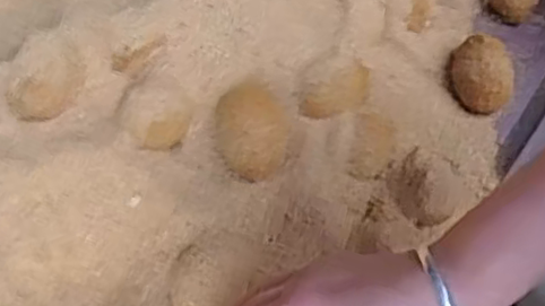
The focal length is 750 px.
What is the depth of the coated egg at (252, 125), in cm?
53.1
